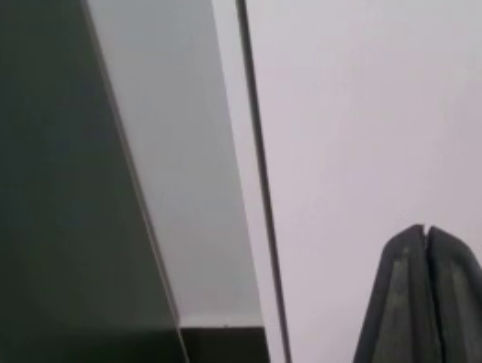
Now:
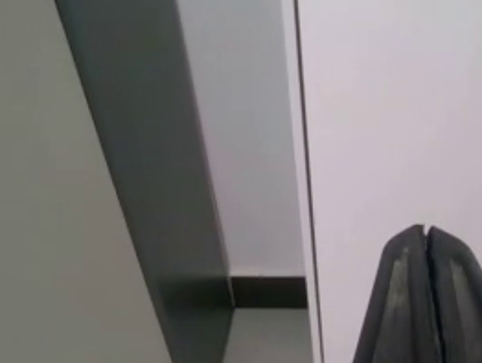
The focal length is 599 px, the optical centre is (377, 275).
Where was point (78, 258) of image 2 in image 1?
out of view
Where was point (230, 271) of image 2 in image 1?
[181, 322]
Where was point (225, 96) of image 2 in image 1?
[156, 74]
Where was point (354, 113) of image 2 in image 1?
[359, 87]
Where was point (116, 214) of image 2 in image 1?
out of view
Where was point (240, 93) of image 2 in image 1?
[178, 68]
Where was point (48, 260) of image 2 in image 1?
out of view
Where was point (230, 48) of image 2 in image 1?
out of view
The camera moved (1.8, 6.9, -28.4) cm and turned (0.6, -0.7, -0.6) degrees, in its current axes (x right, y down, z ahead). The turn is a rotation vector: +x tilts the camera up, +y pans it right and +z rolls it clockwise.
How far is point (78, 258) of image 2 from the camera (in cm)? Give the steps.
Same point in image 1: out of view, so can't triangulate
Depth by eye ≈ 66.7 cm
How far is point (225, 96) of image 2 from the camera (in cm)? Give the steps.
Same point in image 1: (156, 74)
Lens distortion: small
Corrected for the turn = (156, 74) rotated by (-0.6, 0.7, 0.6) degrees = (167, 80)
Shift in x = 167 − 225 = -58 px
Pixels from centre = 167 − 377 = -210 px
Depth = (focal length × move right − pixels from centre × move ahead) / shift = (599 × 1.8 − (-210) × (-28.4)) / (-58) = (1078.2 − 5964) / (-58) = -4885.8 / (-58) = 84.2 cm
